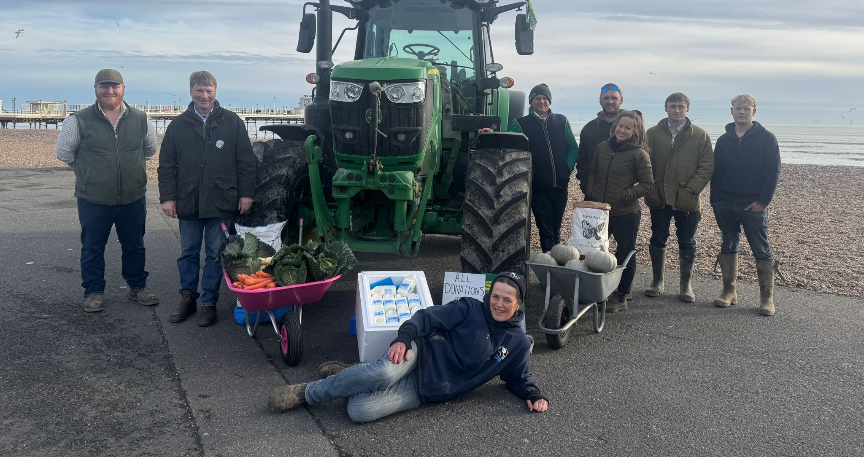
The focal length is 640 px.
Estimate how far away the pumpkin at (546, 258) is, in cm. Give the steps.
Endpoints: (531, 259), (557, 262)
Real size ~ 20.6 cm
Size in the image = sqrt((557 - 531)**2 + (262 - 259)**2) = 26 px
Distance = focal length * real size / size in the image = 640 * 20.6 / 26 = 507.1 cm
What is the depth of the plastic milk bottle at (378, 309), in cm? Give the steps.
Endpoints: (376, 294), (379, 324)
Real size ~ 20.3 cm
Size in the image = sqrt((379 - 376)**2 + (324 - 294)**2) = 30 px
Distance = focal length * real size / size in the image = 640 * 20.3 / 30 = 433.1 cm
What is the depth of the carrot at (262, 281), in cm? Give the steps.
Endpoints: (246, 284), (274, 280)
Real size ~ 19.5 cm
Size in the image = sqrt((274 - 246)**2 + (284 - 280)**2) = 28 px
Distance = focal length * real size / size in the image = 640 * 19.5 / 28 = 445.7 cm
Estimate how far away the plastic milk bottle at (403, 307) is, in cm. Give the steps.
Endpoints: (399, 293), (405, 320)
Real size ~ 19.8 cm
Size in the image = sqrt((405 - 399)**2 + (320 - 293)**2) = 28 px
Distance = focal length * real size / size in the image = 640 * 19.8 / 28 = 452.6 cm
